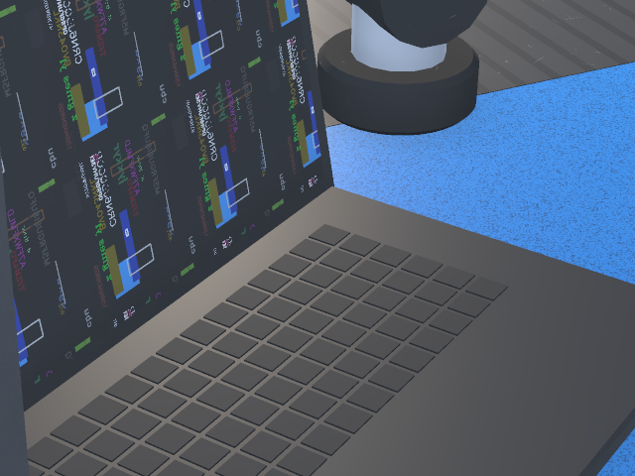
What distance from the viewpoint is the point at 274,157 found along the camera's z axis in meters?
0.879

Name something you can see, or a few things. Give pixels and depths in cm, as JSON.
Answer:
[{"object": "laptop", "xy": [266, 274], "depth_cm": 84.5}]

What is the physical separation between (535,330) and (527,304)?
2.3 cm

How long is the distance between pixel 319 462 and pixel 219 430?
4.9 cm

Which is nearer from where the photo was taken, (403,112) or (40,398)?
(40,398)

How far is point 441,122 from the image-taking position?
101.0 centimetres

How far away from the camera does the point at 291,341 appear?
793mm

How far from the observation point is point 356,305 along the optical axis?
2.693 feet

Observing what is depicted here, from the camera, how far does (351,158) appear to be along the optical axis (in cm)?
98.6

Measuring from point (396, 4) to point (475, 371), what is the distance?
0.906ft

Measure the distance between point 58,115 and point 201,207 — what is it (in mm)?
118

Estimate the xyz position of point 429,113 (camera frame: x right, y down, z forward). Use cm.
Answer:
(6.8, -7.6, 100.3)

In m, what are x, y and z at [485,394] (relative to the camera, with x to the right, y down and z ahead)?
(0.078, 0.072, 0.760)

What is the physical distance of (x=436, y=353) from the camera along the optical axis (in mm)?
788

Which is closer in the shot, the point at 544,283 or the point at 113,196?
the point at 113,196

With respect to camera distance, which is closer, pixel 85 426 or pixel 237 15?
pixel 85 426

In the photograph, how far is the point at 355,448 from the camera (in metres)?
0.723

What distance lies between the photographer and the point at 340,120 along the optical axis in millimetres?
1018
